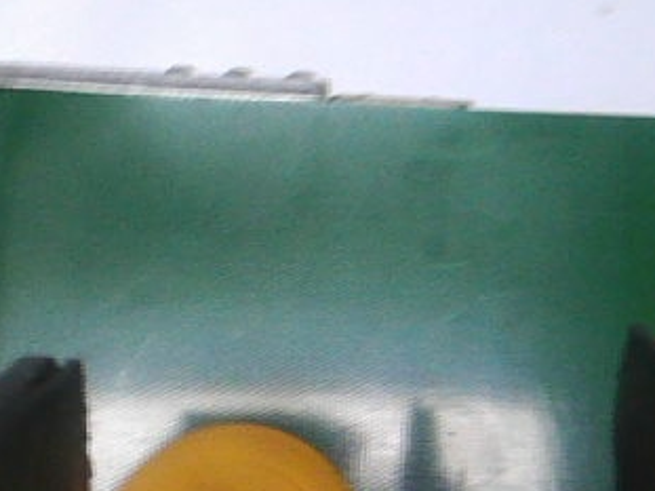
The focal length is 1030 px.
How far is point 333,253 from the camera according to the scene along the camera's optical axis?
228mm

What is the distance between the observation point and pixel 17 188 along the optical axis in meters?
0.23

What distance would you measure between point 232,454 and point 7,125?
10.0 cm

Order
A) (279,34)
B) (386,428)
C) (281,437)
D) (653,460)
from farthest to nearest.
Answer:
(279,34), (386,428), (281,437), (653,460)

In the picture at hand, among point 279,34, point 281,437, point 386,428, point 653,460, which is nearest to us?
point 653,460

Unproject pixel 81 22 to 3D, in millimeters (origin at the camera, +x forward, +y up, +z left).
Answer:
(307, 67, 74)

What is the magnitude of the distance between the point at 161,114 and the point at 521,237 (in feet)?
0.28

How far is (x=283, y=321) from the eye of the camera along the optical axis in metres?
0.23

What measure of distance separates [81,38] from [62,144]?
88 mm

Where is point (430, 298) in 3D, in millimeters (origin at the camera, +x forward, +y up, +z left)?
(227, -12, -23)

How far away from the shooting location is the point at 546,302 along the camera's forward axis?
228 mm

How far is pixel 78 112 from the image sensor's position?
0.23 metres

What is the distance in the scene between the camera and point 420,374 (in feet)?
0.74

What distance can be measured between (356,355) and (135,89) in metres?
0.08

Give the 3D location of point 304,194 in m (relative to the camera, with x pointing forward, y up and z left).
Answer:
(0.229, 0.011, 0.005)

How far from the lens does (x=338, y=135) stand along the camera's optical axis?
0.761 ft

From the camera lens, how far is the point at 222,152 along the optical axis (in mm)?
230

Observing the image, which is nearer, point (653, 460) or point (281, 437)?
point (653, 460)

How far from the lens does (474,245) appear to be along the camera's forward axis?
0.752 feet

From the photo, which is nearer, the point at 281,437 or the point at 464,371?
the point at 281,437

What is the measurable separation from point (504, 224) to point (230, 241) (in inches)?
2.40

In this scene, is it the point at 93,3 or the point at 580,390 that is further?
the point at 93,3

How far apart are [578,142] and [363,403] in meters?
0.08
